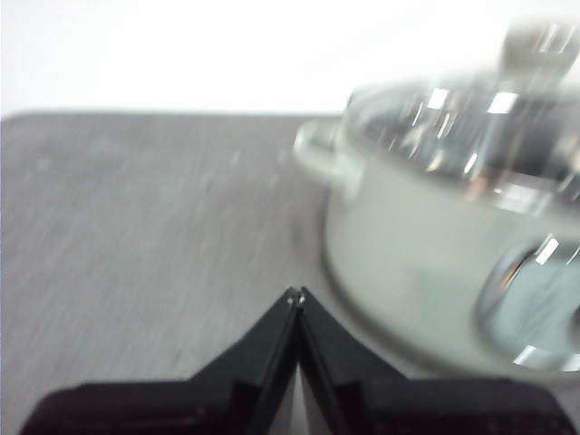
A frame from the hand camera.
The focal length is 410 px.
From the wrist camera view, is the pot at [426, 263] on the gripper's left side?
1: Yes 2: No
2
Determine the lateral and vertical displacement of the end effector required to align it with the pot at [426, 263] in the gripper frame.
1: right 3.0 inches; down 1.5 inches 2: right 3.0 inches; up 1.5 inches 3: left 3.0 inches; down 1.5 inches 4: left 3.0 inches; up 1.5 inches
1
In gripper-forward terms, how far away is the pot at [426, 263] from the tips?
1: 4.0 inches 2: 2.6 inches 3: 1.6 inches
1
